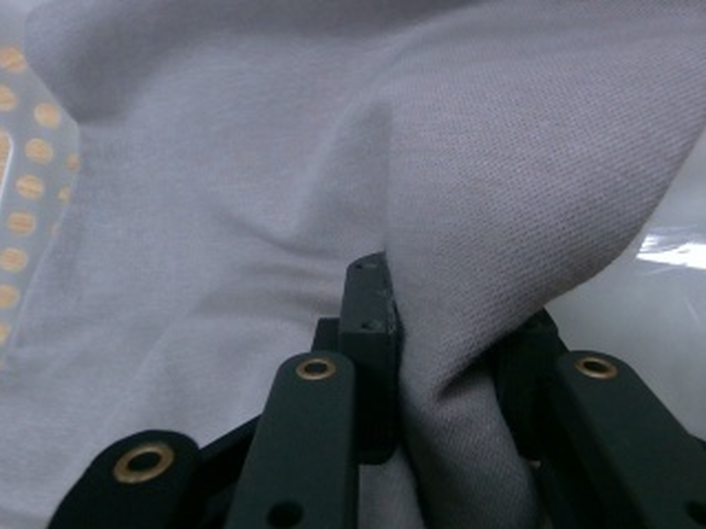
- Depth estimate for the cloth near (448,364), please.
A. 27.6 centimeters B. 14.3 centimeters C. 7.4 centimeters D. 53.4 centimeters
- C. 7.4 centimeters
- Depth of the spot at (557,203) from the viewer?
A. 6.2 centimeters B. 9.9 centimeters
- A. 6.2 centimeters
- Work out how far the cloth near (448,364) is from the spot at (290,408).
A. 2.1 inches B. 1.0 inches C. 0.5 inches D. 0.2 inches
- B. 1.0 inches
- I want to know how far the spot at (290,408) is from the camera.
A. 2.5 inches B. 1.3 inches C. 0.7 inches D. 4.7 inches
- A. 2.5 inches
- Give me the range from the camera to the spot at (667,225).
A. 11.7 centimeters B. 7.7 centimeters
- A. 11.7 centimeters
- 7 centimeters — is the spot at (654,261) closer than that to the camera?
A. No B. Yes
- A. No
